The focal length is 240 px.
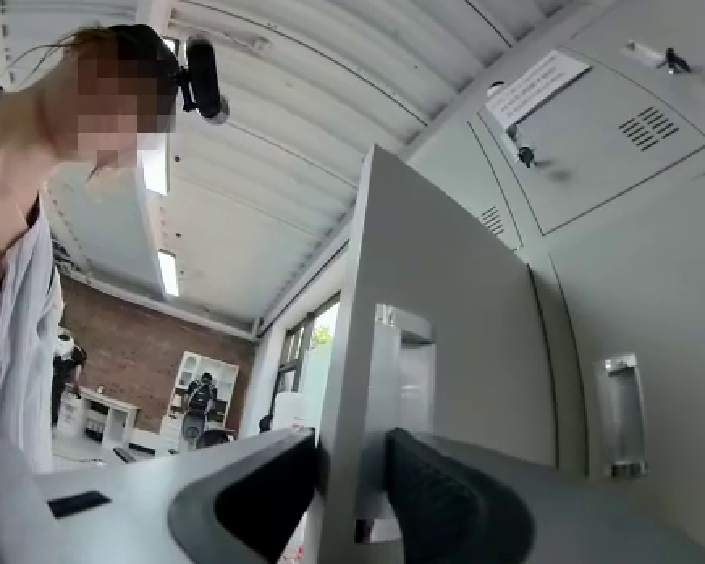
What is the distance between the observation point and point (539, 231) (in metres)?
0.28

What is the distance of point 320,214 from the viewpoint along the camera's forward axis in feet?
7.35

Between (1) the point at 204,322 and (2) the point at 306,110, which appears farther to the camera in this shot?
(1) the point at 204,322

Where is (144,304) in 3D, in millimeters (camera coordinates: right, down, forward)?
(-3670, 305, 3544)

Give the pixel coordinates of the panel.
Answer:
(424, 382)

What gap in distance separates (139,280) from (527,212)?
16.788 feet

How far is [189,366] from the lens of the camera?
3.54m

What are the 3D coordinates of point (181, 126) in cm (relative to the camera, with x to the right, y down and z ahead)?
(-127.8, -122.0, 151.2)

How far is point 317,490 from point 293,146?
6.541 feet

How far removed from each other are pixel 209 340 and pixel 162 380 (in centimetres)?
109.2

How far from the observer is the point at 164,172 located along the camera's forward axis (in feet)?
4.89

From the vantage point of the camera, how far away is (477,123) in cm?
48.9

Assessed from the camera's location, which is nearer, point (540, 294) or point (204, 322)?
point (540, 294)

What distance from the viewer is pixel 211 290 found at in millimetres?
3671

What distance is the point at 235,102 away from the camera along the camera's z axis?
1400 mm

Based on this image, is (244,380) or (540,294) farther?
(244,380)

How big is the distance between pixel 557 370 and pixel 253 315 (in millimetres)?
4734

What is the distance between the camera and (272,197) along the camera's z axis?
6.939ft
